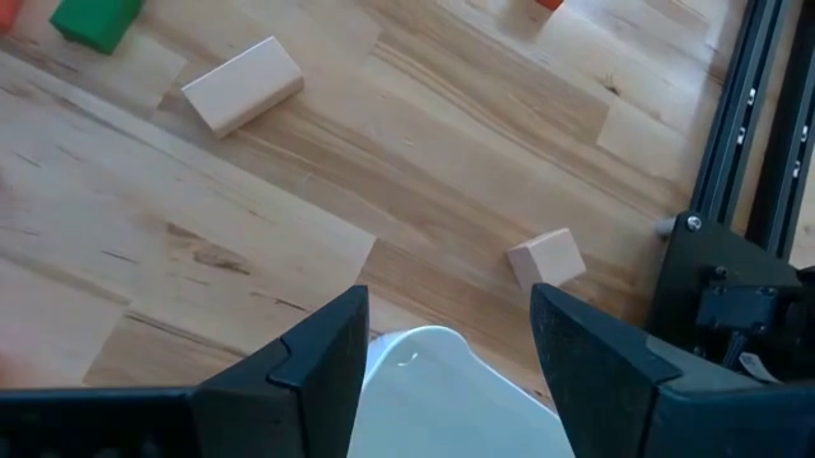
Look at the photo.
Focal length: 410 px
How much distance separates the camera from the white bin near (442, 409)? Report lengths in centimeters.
Around 24.3 cm

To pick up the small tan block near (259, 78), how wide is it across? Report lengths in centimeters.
Around 3.3 cm

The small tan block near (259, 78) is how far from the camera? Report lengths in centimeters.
Around 23.8 cm

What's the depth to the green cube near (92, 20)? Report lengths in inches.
Around 8.7 in

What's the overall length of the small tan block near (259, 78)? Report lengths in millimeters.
Around 62 mm

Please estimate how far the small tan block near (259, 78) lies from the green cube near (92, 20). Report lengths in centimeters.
Around 9.0 cm

